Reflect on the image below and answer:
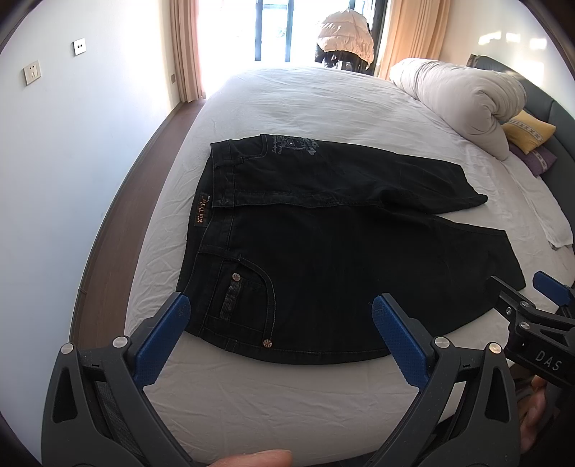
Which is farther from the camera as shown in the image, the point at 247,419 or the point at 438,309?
the point at 438,309

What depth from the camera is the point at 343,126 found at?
20.75 inches

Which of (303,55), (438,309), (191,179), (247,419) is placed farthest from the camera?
(303,55)

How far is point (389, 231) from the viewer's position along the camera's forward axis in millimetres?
316

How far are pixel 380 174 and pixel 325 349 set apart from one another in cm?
34.2

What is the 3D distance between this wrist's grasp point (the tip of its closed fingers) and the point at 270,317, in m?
0.12

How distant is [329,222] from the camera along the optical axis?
0.32 metres

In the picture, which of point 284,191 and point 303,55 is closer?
point 284,191

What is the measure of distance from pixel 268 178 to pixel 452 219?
0.38m

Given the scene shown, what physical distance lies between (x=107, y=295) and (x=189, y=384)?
43.95 inches

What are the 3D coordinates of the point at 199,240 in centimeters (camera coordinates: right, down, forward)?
(-11.3, 1.2, 28.5)

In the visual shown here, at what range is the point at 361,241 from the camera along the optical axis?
11.90 inches

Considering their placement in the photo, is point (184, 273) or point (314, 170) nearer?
point (184, 273)

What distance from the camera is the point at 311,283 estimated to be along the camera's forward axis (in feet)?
0.86

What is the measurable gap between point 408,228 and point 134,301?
42.3cm

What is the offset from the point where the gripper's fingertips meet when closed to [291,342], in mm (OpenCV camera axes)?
(10, 87, 90)

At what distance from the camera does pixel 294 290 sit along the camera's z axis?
255 mm

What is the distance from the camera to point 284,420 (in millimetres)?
171

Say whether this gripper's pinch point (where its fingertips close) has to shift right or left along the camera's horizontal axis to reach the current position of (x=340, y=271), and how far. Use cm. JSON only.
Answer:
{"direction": "right", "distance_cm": 7.4}

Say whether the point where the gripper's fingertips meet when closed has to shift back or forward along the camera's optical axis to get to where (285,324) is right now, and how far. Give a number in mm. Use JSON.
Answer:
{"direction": "forward", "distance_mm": 100}

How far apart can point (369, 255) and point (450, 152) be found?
56.8 centimetres

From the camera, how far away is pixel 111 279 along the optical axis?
943 millimetres

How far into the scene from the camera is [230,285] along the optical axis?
0.821ft

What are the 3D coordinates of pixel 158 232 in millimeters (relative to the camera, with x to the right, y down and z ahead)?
(-190, 2, 302)

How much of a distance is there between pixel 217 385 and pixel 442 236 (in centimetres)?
40.9

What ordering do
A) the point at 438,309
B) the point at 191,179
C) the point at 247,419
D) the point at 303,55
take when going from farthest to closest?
the point at 303,55
the point at 191,179
the point at 438,309
the point at 247,419

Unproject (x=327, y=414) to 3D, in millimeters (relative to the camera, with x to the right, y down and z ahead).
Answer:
(48, 199, 176)
